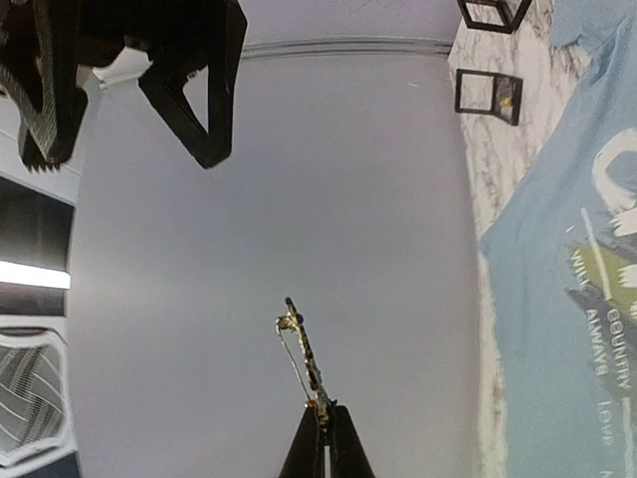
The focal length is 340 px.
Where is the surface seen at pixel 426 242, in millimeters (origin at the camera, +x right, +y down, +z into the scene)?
(196, -6, 625)

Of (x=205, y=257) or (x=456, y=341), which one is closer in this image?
(x=456, y=341)

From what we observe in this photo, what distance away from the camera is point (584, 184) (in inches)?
10.39

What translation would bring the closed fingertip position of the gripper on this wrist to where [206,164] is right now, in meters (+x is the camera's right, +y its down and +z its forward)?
(-0.050, -0.087, 0.040)

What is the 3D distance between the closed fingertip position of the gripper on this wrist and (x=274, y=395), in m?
0.57

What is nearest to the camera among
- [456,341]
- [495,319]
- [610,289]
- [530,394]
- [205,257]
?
[610,289]

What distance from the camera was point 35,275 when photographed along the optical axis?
1.40m

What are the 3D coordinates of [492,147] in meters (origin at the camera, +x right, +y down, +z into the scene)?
(0.278, -0.162, 0.494)

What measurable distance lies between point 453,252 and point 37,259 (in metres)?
2.11

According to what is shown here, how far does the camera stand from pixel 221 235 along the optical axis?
0.66 m

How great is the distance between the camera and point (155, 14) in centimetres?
12.4

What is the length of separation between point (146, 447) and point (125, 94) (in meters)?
0.91

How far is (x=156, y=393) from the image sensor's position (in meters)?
0.62

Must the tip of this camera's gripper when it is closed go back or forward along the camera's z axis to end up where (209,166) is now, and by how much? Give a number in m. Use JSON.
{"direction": "forward", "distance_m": 0.040}

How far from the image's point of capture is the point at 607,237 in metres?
0.23

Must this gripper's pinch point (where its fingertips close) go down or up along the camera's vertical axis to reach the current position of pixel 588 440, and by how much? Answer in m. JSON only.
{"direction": "down", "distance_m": 0.141}

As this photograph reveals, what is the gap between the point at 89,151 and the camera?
74.0 centimetres

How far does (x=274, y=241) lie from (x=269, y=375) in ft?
0.86

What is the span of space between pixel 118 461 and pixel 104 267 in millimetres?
479

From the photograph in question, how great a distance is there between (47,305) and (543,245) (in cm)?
238.3

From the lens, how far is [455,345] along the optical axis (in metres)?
0.59

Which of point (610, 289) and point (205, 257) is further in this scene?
point (205, 257)

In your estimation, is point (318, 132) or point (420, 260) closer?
point (420, 260)

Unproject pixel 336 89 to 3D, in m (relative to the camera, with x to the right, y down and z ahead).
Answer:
(0.028, -0.352, 0.700)

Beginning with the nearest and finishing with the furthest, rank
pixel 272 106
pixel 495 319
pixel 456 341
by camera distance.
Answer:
1. pixel 495 319
2. pixel 456 341
3. pixel 272 106

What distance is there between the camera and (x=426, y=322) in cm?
60.0

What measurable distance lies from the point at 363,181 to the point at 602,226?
1.537ft
